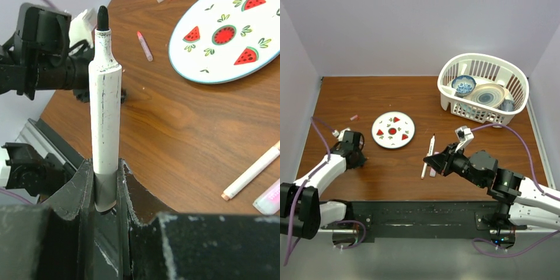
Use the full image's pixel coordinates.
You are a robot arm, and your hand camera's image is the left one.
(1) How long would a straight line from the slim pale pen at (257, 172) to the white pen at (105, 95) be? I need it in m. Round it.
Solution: The distance is about 0.30 m.
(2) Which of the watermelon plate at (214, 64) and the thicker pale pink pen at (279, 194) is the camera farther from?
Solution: The watermelon plate is further.
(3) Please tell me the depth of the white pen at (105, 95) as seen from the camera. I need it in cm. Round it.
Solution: The white pen at (105, 95) sits about 10 cm away.
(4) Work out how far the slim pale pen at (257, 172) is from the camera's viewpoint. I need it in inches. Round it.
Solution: Its depth is about 12 in.
